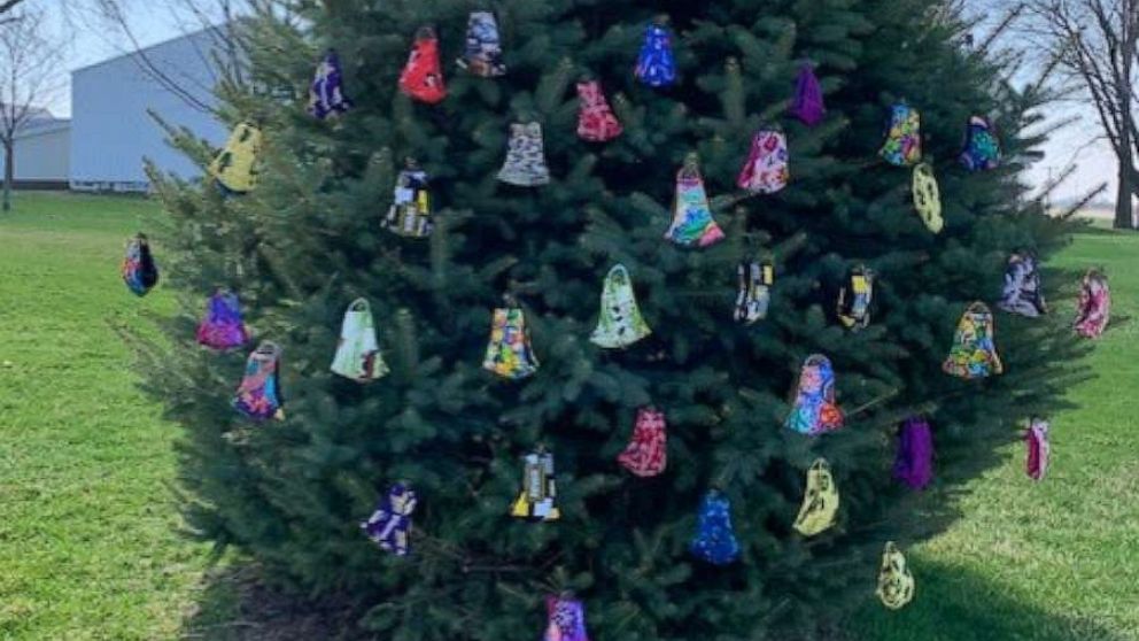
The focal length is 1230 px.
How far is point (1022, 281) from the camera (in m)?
3.616
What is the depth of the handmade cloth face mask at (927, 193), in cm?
353.1
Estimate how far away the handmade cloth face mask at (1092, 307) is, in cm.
386.7
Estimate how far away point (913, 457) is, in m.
3.682
